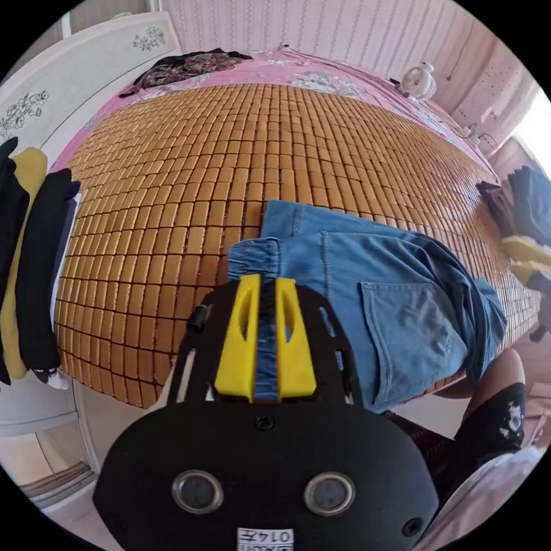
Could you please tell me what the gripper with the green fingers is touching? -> Its fingers are yellow, not green; they're at the denim's elastic waistband.
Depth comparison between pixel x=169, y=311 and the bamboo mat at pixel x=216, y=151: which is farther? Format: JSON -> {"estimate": "bamboo mat at pixel x=216, y=151"}
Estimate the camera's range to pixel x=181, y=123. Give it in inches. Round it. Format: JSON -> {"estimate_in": 14}
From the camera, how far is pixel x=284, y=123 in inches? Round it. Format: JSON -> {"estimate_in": 14}
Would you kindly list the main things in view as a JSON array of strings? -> ["bed", "tiled mat", "blue denim pants", "gripper", "stacks of folded clothes", "patterned dark cloth", "white headboard", "striped pink wall", "small white fan", "person's leg"]
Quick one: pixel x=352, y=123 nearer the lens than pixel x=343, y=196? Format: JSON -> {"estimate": false}
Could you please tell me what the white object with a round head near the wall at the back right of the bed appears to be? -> A small white fan
